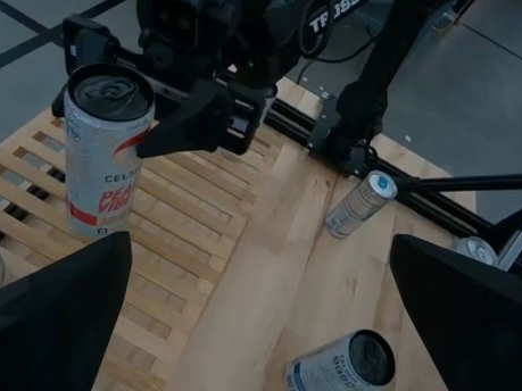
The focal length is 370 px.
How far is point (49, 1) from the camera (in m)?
2.080
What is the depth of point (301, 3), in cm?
35.1
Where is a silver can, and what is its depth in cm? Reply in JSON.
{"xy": [370, 196], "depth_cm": 57.4}
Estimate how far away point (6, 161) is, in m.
0.355
